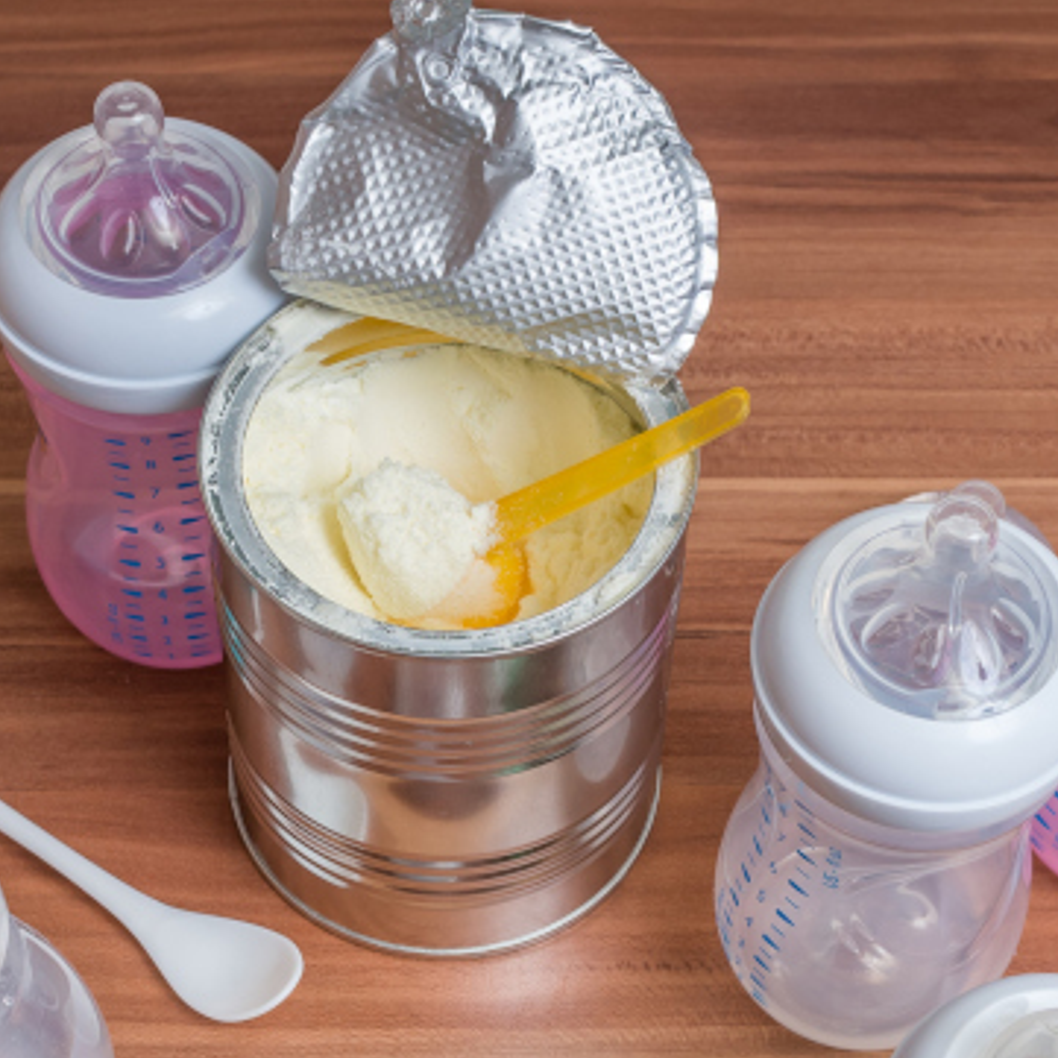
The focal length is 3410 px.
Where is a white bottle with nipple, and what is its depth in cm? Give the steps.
Position in the image: (904, 763)
Opposite edges: (822, 1038), (980, 487)
Size in pixels = √((980 − 822)² + (1038 − 487)²) = 573 px
Real size ≈ 11.6 cm
Distance from the camera = focal length × real size / size in pixels = 3410 × 11.6 / 573 = 69.0 cm
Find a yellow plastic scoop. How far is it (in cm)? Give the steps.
Position in the image: (487, 537)
Opposite edges: (359, 575), (748, 414)
Size in pixels = √((748 − 359)² + (575 − 414)²) = 421 px
Real size ≈ 9.0 cm
Distance from the camera = focal length × real size / size in pixels = 3410 × 9.0 / 421 = 72.9 cm
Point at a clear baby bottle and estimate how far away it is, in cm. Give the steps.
Position in the image: (127, 359)
Opposite edges: (127, 83), (127, 657)
Size in pixels = 657 − 83 = 574 px
Real size ≈ 12.4 cm
Distance from the camera = focal length × real size / size in pixels = 3410 × 12.4 / 574 = 73.7 cm
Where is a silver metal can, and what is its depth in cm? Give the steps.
Position in the image: (441, 719)
Opposite edges: (212, 391), (581, 912)
Size in pixels = √((581 − 212)² + (912 − 391)²) = 638 px
Real size ≈ 13.7 cm
Distance from the camera = focal length × real size / size in pixels = 3410 × 13.7 / 638 = 73.2 cm
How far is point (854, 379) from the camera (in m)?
0.874
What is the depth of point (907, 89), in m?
0.938
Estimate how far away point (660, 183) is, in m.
0.734
